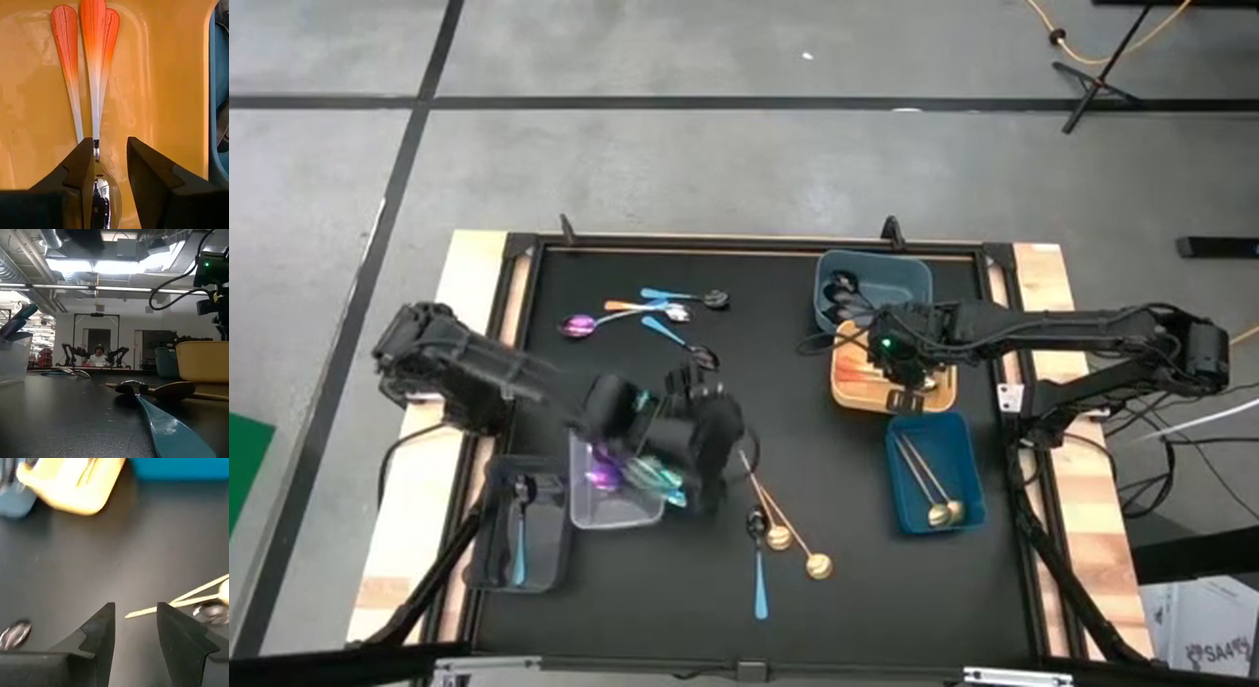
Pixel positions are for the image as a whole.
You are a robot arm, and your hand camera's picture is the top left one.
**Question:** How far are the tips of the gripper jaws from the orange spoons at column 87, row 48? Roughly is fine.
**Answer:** Roughly 7 centimeters.

